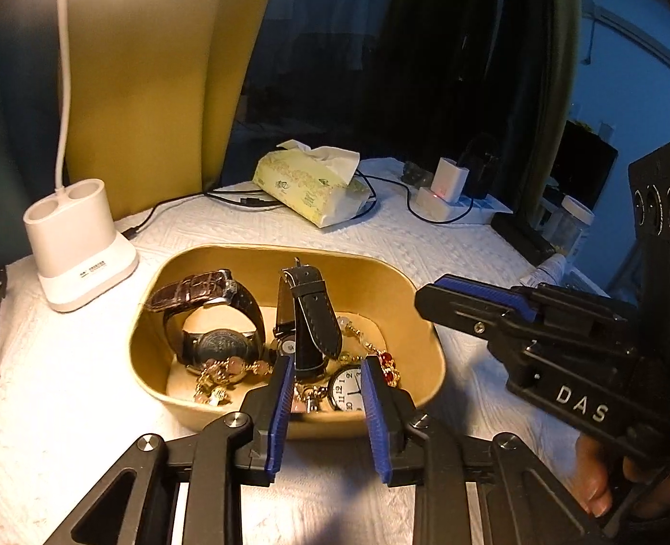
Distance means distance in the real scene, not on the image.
Query: How far are point (346, 307) and point (509, 328) from each other?
Result: about 138 millimetres
Query: How much farther from the camera is point (160, 175) than point (150, 110)?
Result: about 62 millimetres
Query: At what distance from the camera does point (462, 463) appear?
Result: about 59 millimetres
